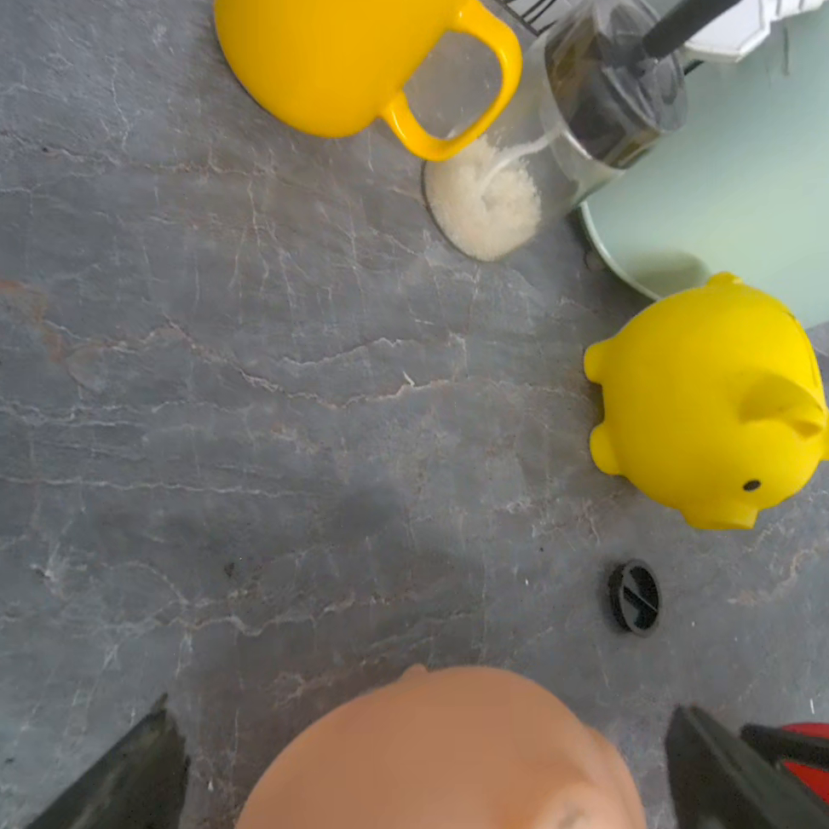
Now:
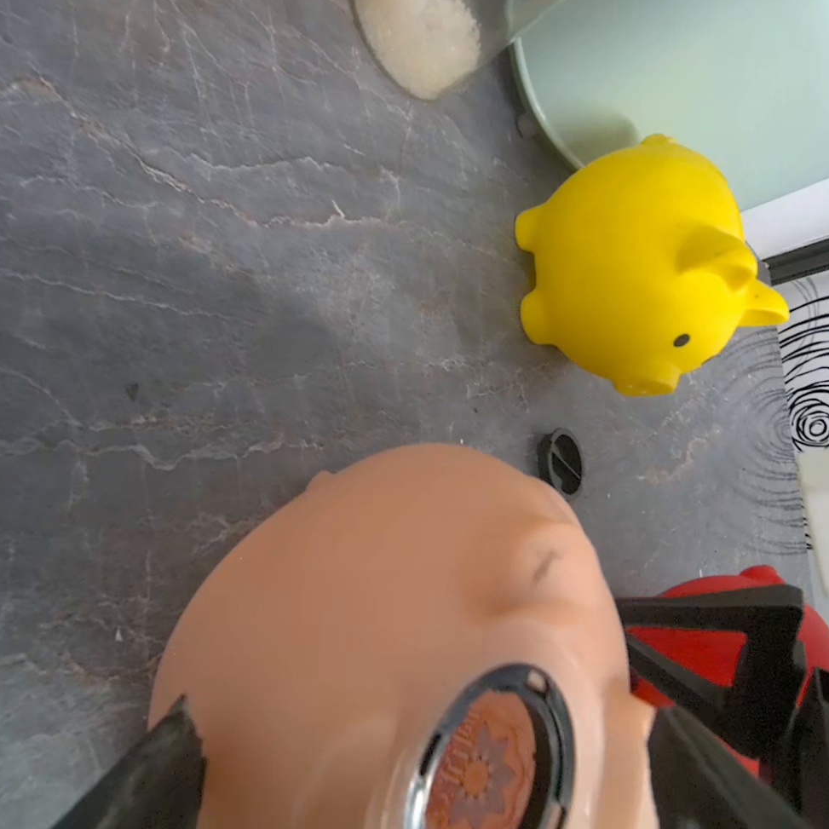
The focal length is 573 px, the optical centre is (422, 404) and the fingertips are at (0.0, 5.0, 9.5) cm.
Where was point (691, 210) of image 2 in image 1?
[756, 357]
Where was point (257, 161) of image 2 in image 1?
[338, 351]
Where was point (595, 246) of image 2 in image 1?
[658, 390]
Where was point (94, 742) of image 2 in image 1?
out of view
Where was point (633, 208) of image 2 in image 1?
[695, 354]
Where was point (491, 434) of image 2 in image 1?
[558, 571]
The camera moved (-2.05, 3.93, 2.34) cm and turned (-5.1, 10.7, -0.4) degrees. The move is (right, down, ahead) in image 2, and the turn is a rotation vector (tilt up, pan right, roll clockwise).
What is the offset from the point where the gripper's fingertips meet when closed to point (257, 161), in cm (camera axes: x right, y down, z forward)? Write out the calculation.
Match in image 1: (338, 351)
Lens distortion: small, but non-square pixels can throw off triangulation
Depth: about 20.6 cm
Right of the camera: about -5.9 cm
Down from the camera: about -8.2 cm
From the fingertips = (right, down, depth) - fingertips = (-5.9, -8.2, 20.6) - (0.0, 5.0, 9.5) = (-5.9, -13.2, 11.1) cm
Between the fingers? no
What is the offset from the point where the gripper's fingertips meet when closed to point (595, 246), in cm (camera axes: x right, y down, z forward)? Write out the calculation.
Match in image 1: (658, 390)
Lens distortion: small, but non-square pixels can throw off triangulation
Depth: about 27.6 cm
Right of the camera: about 8.4 cm
Down from the camera: about -7.1 cm
From the fingertips = (right, down, depth) - fingertips = (8.4, -7.1, 27.6) - (0.0, 5.0, 9.5) = (8.4, -12.1, 18.1) cm
Between the fingers? no
